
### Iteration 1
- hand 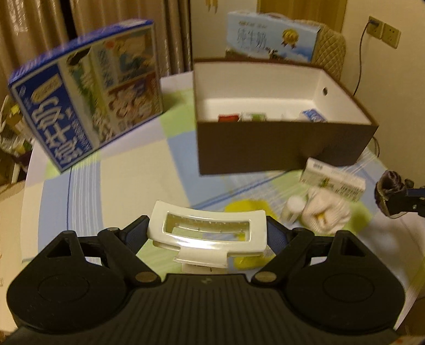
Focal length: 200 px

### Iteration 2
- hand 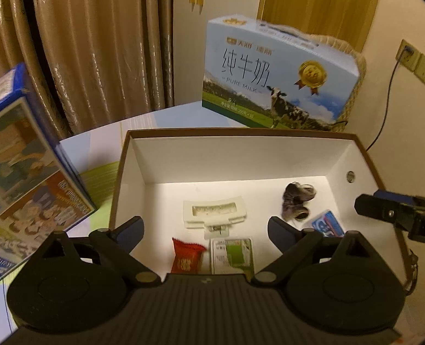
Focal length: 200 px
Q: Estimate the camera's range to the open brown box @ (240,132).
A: About 0.249 m
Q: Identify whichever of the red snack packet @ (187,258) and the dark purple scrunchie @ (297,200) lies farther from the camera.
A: The dark purple scrunchie
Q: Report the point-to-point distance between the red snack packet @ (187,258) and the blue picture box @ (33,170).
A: About 0.205 m
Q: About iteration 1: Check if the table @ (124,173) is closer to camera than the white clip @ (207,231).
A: No
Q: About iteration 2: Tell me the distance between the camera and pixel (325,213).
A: About 0.280 m
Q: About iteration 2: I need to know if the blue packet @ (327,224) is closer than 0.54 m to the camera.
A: Yes
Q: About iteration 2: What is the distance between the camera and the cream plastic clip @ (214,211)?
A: About 0.275 m
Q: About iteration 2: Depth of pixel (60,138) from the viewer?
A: About 1.108 m
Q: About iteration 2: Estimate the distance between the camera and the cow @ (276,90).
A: About 0.329 m
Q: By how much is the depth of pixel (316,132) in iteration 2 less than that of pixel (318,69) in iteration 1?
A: 0.175 m
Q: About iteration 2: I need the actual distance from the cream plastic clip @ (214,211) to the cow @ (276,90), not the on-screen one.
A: About 0.233 m
